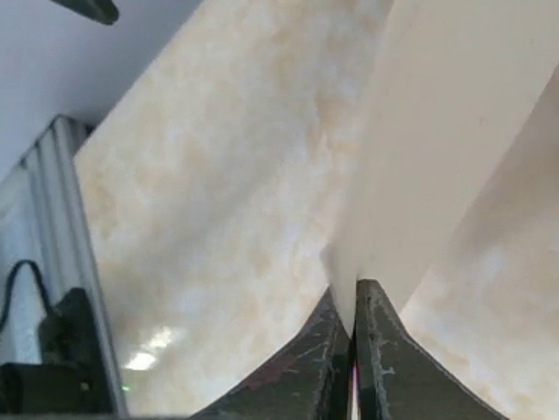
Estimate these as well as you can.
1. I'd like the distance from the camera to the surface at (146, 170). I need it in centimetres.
approximately 58.9 cm
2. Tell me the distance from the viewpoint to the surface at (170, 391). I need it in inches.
approximately 19.6 in
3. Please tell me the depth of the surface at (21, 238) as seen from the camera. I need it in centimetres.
approximately 71.4 cm
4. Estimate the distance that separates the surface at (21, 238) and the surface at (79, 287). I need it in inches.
approximately 5.6 in
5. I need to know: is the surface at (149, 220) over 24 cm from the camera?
yes
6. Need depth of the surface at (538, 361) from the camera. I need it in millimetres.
approximately 308 mm
